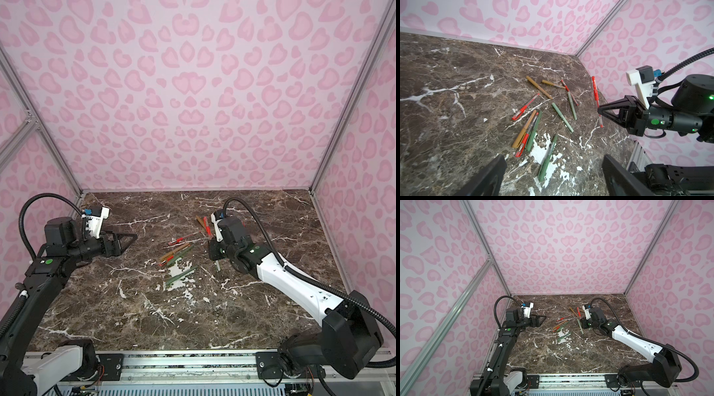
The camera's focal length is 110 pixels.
My fingers vs the lone dark green pen at (548, 157): how far apart, left to right, in meters? 0.010 left
What's the range from the camera to the lone dark green pen at (548, 157), in meters? 0.334
